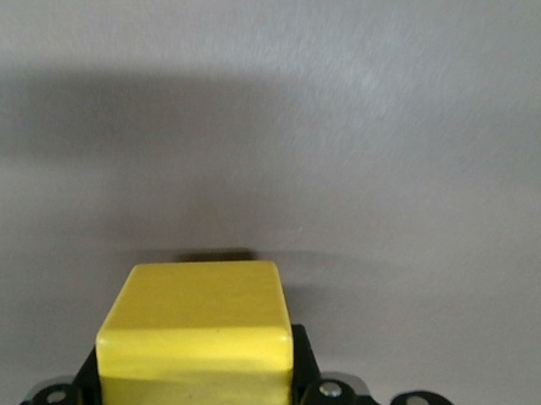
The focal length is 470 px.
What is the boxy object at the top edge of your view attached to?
It's at the bottom edge, not the top.
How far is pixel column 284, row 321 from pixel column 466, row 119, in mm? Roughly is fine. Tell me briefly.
roughly 102 mm
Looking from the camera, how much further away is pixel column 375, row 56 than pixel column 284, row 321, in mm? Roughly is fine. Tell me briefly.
Approximately 38 mm.
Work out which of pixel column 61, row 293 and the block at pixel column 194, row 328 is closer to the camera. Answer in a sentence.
That would be the block at pixel column 194, row 328.
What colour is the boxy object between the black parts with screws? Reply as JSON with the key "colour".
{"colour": "yellow"}
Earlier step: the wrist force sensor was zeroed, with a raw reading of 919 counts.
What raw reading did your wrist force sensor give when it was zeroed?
919 counts
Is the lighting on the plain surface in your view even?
No, there are soft, dark shadows across parts of it, mostly on the left.
